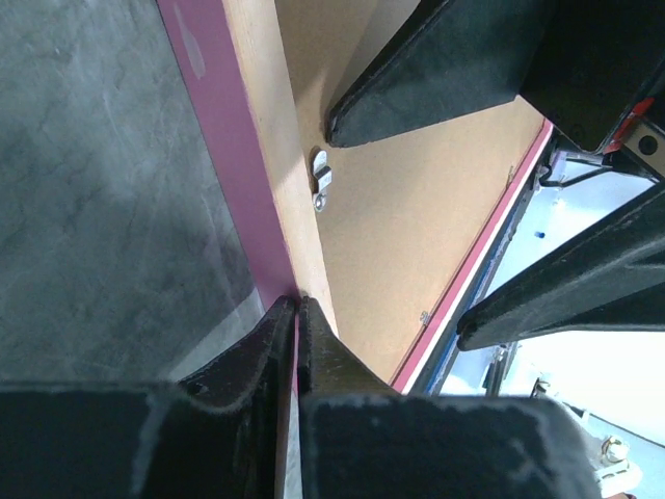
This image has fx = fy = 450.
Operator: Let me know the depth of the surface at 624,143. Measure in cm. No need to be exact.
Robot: 15 centimetres.
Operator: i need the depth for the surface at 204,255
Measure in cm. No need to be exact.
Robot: 13 centimetres.
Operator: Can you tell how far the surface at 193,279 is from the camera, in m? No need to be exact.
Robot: 0.13 metres.
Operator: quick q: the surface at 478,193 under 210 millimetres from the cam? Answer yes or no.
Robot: No.
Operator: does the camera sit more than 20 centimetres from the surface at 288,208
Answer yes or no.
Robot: No.
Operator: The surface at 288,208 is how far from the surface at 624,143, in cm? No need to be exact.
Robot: 11 centimetres.
